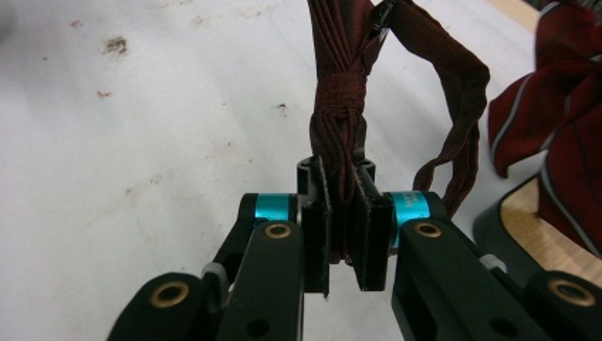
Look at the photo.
Estimate the camera's range to the cloth located at [340, 107].
3.8in.

depth check: the wooden floor located at [528, 230] vs the spot at pixel [293, 243], which is farther
The wooden floor located at [528, 230].

Determine whether the spot at pixel [426, 19] or the spot at pixel [161, 183] is closer to the camera.
The spot at pixel [426, 19].

In three-dimensional space, how far apart are the wooden floor located at [528, 230] and the cloth located at [340, 107]?
6.3in.

From where this photo was taken, how far away is the spot at pixel [144, 157]?
8.2in.

how much further back is the spot at pixel [148, 232] compared to the spot at pixel [386, 233]
4.2in.

Is the spot at pixel [17, 215] more than 5in from where the picture was taken?
Yes.

